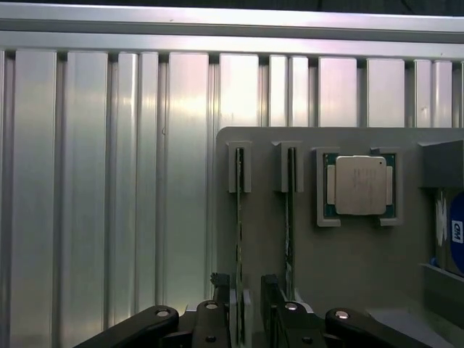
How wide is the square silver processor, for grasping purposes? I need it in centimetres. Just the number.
3.8

